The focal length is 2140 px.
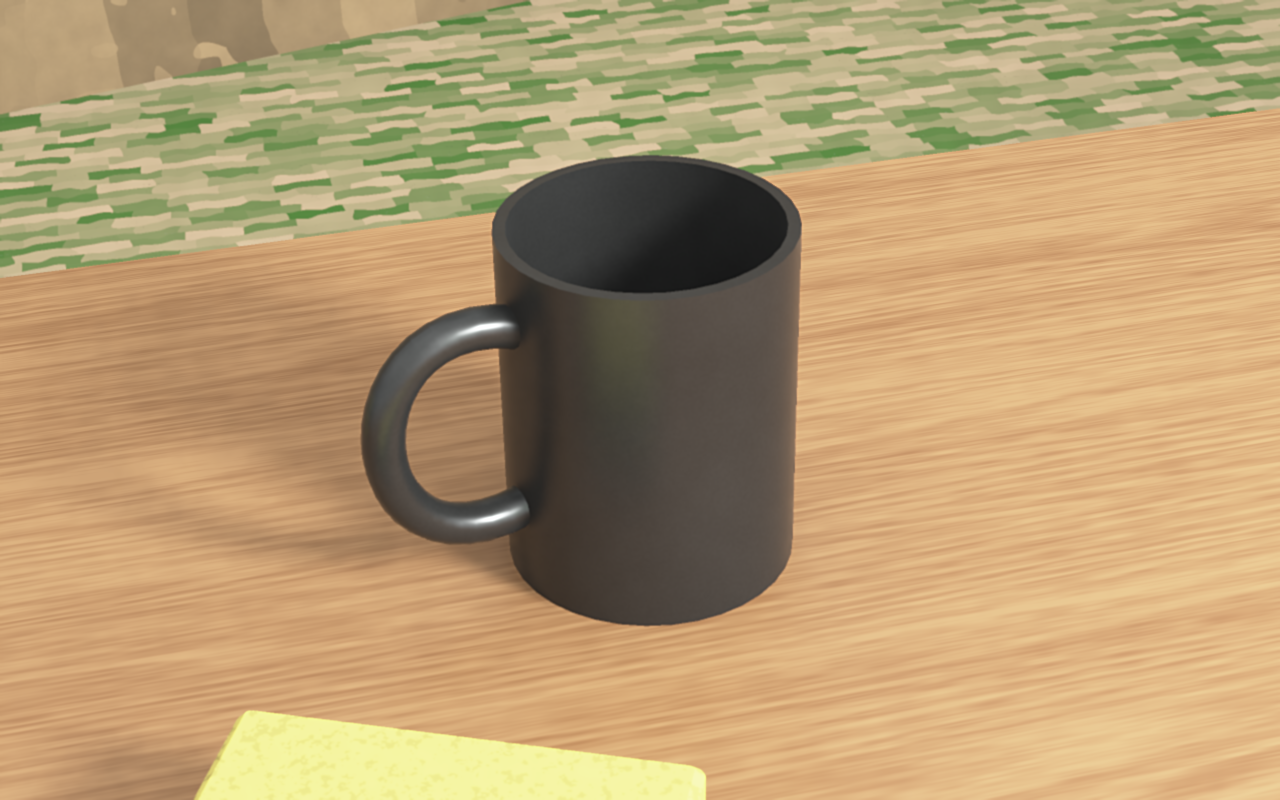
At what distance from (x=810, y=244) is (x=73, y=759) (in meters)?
0.286

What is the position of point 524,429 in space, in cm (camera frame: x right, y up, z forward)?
(-2.6, -0.7, 48.4)

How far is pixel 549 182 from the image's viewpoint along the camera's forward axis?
0.498m

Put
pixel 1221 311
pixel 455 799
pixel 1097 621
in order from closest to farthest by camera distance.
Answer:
pixel 455 799 < pixel 1097 621 < pixel 1221 311

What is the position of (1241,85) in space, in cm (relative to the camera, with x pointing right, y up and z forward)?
(74.3, 38.8, 264.8)

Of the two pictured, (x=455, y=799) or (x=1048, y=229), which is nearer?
(x=455, y=799)

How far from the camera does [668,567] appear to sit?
487 mm

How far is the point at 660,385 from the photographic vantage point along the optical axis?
46.1cm

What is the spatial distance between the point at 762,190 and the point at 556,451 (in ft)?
0.253

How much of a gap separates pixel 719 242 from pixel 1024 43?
2.344 m

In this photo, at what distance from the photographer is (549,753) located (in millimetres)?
418

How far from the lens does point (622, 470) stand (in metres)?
0.473

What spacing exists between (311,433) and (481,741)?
0.166 metres

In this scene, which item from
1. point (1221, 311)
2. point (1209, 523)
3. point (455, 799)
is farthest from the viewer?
point (1221, 311)

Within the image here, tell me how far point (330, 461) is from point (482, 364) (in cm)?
6.0

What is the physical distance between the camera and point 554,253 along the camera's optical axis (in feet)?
1.668

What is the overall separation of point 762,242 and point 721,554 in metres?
0.073

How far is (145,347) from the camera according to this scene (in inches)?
23.83

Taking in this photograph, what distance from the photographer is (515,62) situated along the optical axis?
107.85 inches

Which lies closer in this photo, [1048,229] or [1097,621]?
[1097,621]

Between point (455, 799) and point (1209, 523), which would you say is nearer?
point (455, 799)

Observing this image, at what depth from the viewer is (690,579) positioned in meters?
0.490

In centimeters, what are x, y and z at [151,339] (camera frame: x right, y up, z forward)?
(-13.9, 1.7, 60.9)
